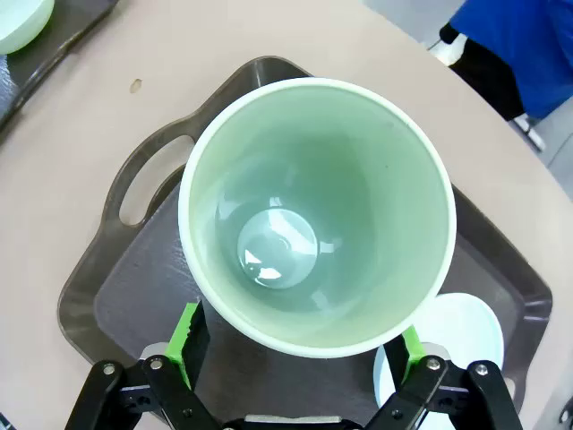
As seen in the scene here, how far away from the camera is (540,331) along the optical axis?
0.253m

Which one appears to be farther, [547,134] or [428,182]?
[547,134]

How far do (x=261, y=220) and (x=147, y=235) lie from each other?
93 mm

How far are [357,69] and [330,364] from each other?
27.1cm

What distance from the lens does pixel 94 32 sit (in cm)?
26.4

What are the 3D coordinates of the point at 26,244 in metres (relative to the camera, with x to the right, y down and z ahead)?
(-0.239, 0.020, 0.225)

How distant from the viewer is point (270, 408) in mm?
231

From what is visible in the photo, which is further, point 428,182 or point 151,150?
point 151,150

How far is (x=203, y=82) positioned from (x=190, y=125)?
0.061 m

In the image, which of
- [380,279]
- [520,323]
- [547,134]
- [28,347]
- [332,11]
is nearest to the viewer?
[380,279]

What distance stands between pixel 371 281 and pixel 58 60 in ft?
1.186

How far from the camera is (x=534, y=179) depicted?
0.307 m

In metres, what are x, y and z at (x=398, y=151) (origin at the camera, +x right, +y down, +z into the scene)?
(0.039, -0.025, 0.112)

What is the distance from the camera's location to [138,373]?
0.090 m

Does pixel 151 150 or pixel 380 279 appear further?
pixel 151 150

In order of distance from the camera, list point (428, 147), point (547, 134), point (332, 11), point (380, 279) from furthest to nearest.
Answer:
point (547, 134) → point (332, 11) → point (380, 279) → point (428, 147)

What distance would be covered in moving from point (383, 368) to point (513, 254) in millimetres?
178

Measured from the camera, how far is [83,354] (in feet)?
0.639

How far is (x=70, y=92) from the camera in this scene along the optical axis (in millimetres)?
251

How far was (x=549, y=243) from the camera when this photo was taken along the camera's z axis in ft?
0.973

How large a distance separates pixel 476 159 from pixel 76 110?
15.79 inches

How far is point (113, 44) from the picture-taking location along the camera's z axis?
10.40 inches

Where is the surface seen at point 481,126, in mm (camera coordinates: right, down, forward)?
(209, -104, 304)
